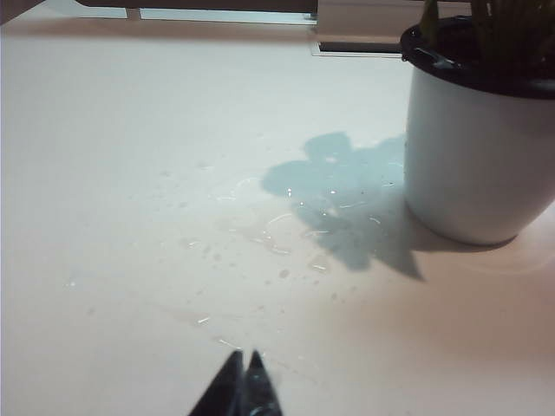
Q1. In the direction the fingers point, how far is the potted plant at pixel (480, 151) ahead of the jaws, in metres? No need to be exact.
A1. 0.16 metres

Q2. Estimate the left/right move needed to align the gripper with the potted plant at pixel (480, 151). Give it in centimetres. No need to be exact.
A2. 12 centimetres right

